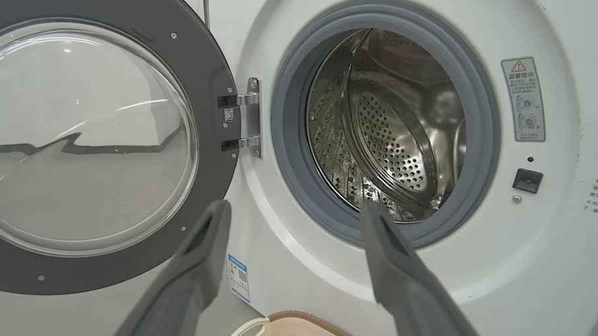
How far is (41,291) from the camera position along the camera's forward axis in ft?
1.46

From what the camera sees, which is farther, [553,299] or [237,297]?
[237,297]

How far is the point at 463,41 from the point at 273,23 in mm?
280

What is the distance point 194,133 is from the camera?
516mm

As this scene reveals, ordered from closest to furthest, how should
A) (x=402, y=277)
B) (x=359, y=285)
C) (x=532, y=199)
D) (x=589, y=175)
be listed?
(x=402, y=277) < (x=589, y=175) < (x=532, y=199) < (x=359, y=285)

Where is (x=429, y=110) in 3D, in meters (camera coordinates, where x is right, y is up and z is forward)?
(0.296, 0.131, 0.767)

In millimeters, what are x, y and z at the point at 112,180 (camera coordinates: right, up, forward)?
(-269, -18, 455)

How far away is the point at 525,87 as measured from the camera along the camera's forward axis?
333 millimetres

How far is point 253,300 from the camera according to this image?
2.434 ft

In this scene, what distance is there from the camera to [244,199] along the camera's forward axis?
659 mm

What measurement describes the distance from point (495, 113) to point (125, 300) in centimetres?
87.4

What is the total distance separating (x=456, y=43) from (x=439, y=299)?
0.36 m

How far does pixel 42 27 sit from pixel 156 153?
20.2 cm

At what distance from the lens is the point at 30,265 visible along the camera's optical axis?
0.43 m

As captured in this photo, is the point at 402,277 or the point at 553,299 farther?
the point at 553,299

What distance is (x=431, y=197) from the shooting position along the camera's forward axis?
0.81m

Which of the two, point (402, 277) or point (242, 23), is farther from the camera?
point (242, 23)

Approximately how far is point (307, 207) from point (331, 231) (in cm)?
6.1

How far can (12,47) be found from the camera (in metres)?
0.35

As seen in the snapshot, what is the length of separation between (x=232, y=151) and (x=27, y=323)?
2.186 feet

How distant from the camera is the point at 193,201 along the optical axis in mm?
551

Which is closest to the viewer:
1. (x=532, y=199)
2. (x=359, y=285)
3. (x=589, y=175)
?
(x=589, y=175)

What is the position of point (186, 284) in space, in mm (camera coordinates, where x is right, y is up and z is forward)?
(-27, -28, 76)
